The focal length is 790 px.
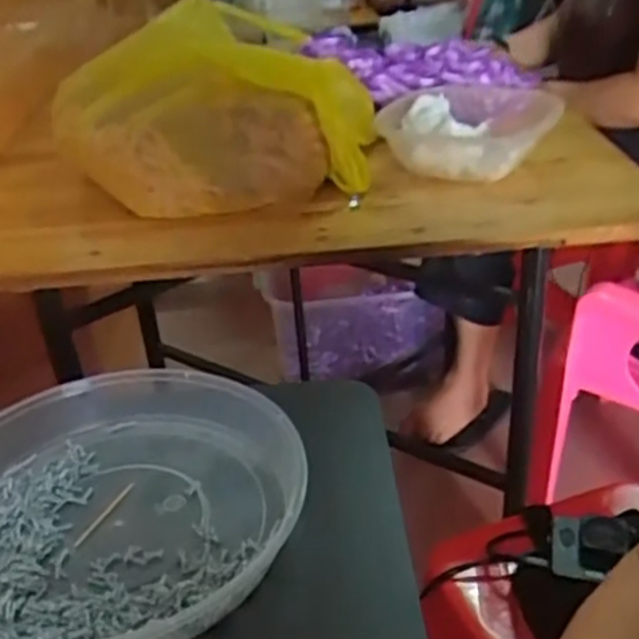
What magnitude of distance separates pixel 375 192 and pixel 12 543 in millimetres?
620

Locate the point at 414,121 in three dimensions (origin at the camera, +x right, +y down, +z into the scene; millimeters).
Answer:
(120, -252, 1011)

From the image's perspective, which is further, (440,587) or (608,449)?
(608,449)

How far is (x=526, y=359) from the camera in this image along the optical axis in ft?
4.00

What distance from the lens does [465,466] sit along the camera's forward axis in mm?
1406

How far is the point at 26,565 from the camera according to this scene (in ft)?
1.48

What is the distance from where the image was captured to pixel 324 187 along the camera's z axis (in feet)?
3.17

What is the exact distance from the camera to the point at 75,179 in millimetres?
1079

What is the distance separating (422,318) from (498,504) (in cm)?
69.3

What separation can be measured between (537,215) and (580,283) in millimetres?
810

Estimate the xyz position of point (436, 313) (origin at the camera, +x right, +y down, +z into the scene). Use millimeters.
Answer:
(290, -15, 1955)

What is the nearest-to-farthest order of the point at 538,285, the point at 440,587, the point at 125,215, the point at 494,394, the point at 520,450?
the point at 440,587 → the point at 125,215 → the point at 538,285 → the point at 520,450 → the point at 494,394

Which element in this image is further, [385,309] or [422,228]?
[385,309]

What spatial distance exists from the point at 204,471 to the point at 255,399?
0.06 meters

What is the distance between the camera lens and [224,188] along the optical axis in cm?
92.4

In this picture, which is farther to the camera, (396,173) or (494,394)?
(494,394)

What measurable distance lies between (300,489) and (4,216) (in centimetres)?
70.9

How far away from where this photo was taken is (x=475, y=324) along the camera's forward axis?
5.414 feet

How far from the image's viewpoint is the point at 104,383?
561 mm

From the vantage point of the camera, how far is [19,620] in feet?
1.38

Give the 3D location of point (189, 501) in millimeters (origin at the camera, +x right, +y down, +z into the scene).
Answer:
(-83, 116, 500)

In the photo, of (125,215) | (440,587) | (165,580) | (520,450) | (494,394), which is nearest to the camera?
(165,580)
